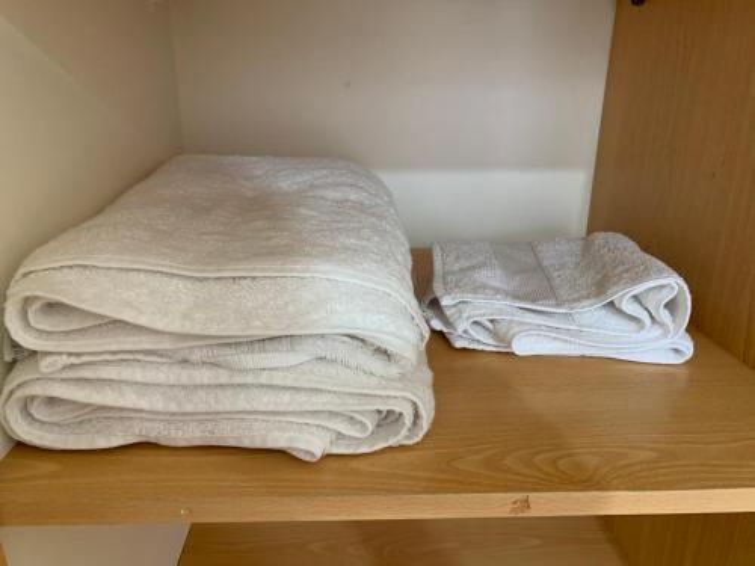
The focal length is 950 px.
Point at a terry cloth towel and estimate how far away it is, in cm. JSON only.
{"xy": [562, 299], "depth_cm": 84.5}
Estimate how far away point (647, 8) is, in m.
0.989
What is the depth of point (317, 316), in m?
0.660
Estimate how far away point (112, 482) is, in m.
0.667
